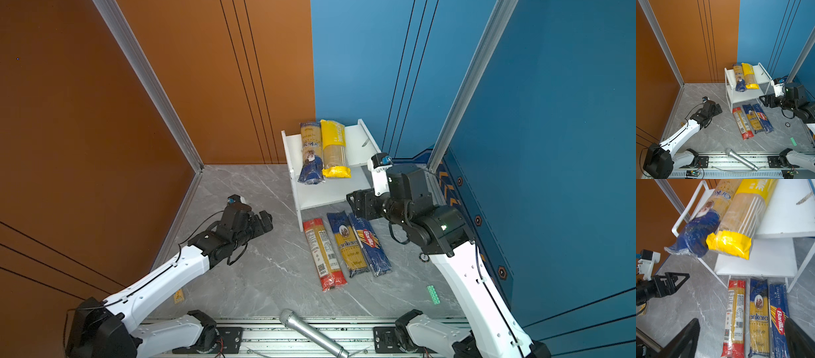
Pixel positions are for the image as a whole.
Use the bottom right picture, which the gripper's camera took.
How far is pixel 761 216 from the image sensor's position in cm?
18.9

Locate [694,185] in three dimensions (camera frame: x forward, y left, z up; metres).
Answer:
(0.624, 0.174, 0.456)

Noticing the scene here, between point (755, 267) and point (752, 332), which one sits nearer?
point (755, 267)

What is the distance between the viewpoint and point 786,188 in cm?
21.4

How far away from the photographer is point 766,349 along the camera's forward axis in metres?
0.338

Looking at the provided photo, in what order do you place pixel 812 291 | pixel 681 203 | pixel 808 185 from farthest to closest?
1. pixel 681 203
2. pixel 812 291
3. pixel 808 185

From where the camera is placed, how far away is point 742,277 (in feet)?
1.721

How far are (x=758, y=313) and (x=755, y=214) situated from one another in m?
0.354

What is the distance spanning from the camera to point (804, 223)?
0.514 ft

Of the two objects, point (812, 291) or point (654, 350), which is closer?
point (812, 291)

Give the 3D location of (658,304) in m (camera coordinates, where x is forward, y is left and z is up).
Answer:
(0.629, 0.356, -0.182)

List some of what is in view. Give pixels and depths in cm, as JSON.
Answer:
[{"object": "blue-and-yellow bag", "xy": [759, 318], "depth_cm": 38.5}, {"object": "dark blue bag", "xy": [778, 296], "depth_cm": 38.6}, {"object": "red bag", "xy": [736, 310], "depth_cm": 43.0}]

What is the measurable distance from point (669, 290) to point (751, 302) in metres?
0.305

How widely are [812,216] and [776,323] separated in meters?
0.339

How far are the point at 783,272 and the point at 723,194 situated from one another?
265mm

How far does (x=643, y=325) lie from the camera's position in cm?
59.8

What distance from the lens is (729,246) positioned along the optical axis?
5.96 inches

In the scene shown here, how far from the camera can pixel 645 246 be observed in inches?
27.89
